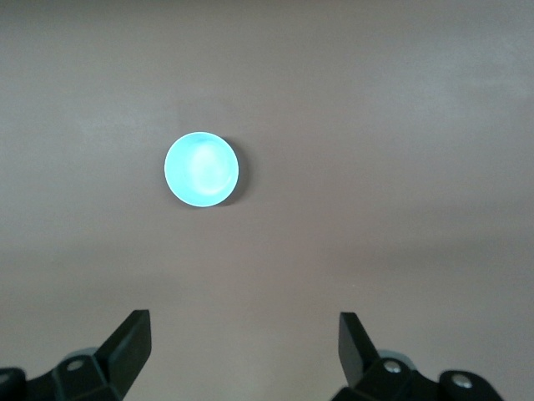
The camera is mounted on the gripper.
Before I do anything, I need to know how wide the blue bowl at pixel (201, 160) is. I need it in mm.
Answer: 121 millimeters
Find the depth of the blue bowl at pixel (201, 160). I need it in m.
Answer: 0.556 meters
